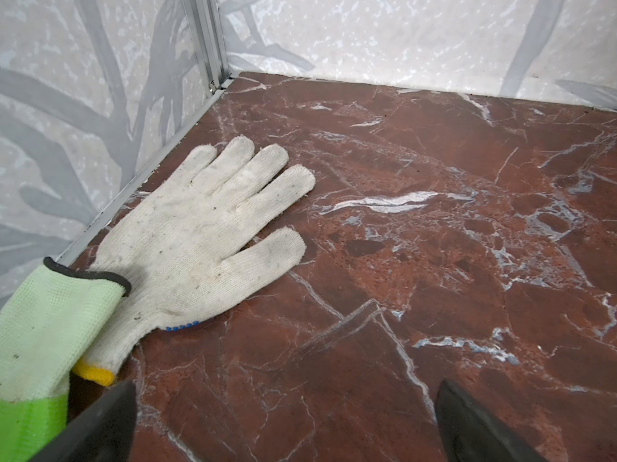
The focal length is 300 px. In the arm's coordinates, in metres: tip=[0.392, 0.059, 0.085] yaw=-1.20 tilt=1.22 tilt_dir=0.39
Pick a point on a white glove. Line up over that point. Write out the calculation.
White glove: at (197, 235)
Where the gripper would land: (293, 449)
Gap right in the image ≈ -0.067 m
Gap up in the image ≈ 0.123 m
Image right, in the arm's axes = (cos(yaw), sin(yaw)) = (cos(-1.20), sin(-1.20)) = (0.362, -0.932)
Image up, in the arm's axes = (-sin(yaw), cos(yaw)) = (0.932, 0.362)
Move = gap right × image right + gap up × image up = -0.067 × (0.362, -0.932) + 0.123 × (0.932, 0.362) = (0.090, 0.107) m
Goal = tip + move = (0.392, 0.059) + (0.090, 0.107) = (0.482, 0.166) m
Distance to move = √(0.090² + 0.107²) = 0.140 m
Lined up already (within 0.02 m)? 0.140 ≥ 0.02, so no
